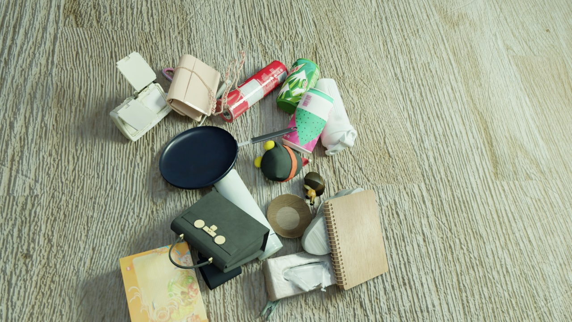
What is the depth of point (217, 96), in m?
1.122
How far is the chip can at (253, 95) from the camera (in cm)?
115.3
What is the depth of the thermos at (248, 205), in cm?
99.8
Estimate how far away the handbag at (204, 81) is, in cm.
105.4
